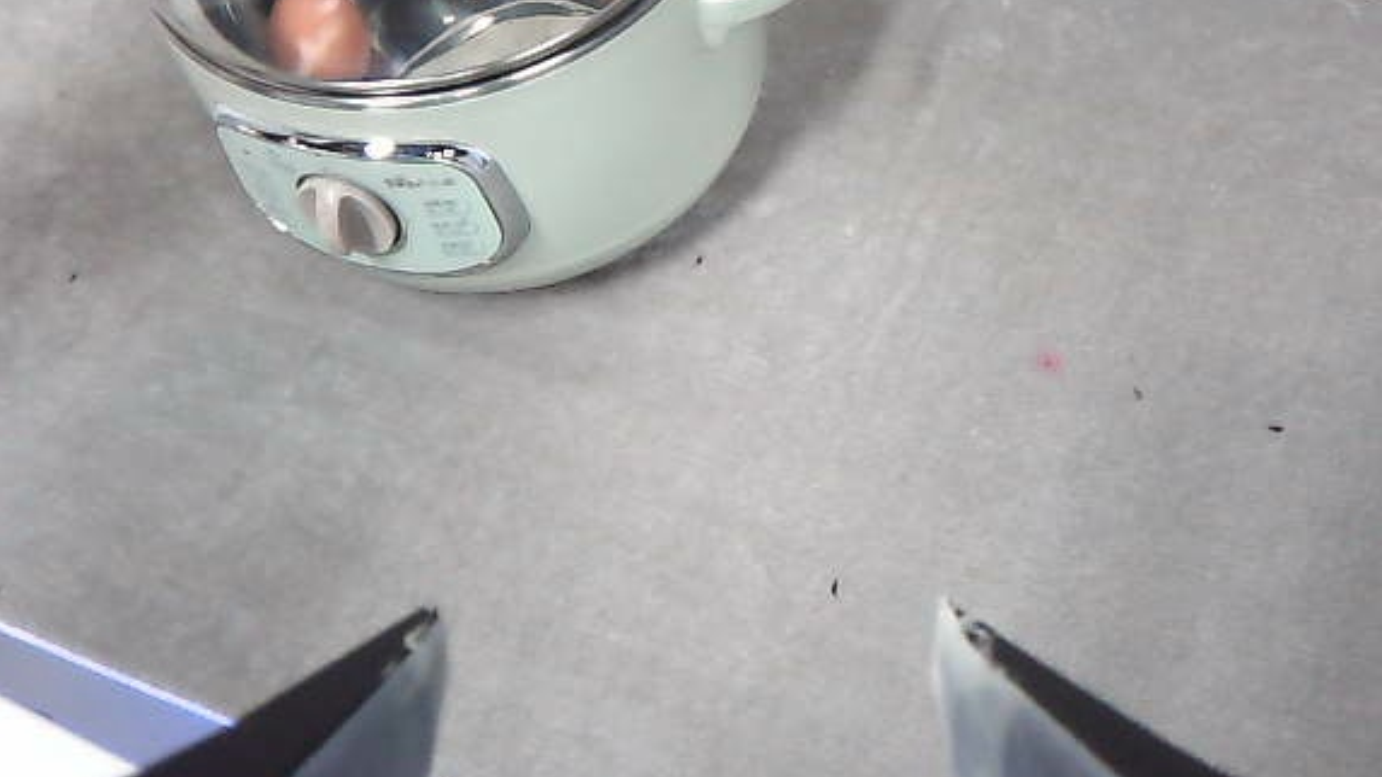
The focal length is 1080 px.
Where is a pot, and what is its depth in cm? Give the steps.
Pixel: (551, 141)
Edges: (184, 72), (763, 72)
Span in the image = 763 - 184 = 579 px
True span ~ 22.5 cm
Distance = focal length * true span / span in the image = 1080 * 22.5 / 579 = 42.0 cm
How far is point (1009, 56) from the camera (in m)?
0.524
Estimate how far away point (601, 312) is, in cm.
48.4
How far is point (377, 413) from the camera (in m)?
0.471
